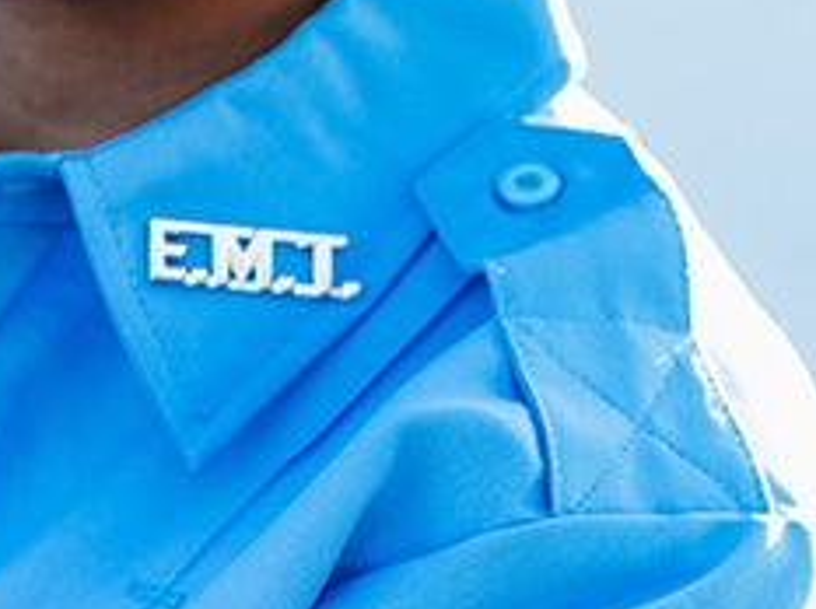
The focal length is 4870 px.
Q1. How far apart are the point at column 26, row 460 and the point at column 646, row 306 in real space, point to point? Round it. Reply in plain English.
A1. 14 cm or so.

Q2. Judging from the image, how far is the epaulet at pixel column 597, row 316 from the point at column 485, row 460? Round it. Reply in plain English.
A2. My estimate is 5 cm.

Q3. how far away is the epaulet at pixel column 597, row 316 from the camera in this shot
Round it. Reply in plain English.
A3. I'd estimate 98 cm.

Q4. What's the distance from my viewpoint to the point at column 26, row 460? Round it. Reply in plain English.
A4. Estimated at 102 cm.

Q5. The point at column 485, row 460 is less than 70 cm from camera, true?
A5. no

